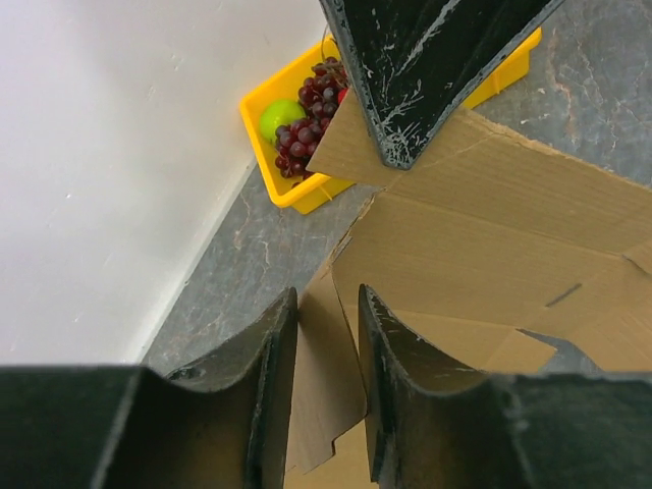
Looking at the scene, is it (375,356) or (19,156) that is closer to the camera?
(375,356)

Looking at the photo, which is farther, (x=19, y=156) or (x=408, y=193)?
(x=19, y=156)

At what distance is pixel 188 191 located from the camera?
0.62 metres

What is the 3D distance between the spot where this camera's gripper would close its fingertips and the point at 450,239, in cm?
7.7

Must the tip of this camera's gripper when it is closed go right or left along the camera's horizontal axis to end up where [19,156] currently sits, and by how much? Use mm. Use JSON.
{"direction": "left", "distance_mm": 347}

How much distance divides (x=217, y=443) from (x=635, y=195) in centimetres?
22.3

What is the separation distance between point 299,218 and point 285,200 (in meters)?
0.07

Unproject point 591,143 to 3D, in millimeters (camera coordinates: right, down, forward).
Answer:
(278, -110, 424)

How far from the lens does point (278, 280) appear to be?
0.54 meters

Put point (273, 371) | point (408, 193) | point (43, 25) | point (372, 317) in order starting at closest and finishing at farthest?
point (273, 371), point (372, 317), point (408, 193), point (43, 25)

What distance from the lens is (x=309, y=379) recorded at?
0.451 ft

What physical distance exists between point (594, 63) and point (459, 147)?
43.9 cm

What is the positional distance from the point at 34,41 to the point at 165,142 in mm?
179

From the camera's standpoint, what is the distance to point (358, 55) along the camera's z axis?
0.359ft

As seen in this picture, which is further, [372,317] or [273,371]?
[372,317]

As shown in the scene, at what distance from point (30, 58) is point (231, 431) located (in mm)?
537

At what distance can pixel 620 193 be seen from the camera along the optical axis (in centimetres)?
19.1

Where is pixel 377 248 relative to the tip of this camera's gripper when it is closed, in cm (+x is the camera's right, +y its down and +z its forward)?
(2.3, -1.8, 3.2)

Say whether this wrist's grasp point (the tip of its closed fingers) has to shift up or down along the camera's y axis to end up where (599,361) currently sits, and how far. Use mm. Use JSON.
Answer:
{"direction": "down", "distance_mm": 76}

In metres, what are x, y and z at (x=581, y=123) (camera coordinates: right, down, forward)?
(0.276, -0.135, 0.438)

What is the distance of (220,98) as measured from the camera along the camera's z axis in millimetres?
617

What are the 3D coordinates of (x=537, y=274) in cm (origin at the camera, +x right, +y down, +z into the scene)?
(12.2, 1.7, 23.7)

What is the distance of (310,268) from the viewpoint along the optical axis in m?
0.52

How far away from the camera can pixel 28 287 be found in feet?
1.58

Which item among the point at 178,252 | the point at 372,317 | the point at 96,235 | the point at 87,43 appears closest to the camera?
the point at 372,317

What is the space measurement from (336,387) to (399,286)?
0.09 m

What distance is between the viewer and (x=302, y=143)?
53.3cm
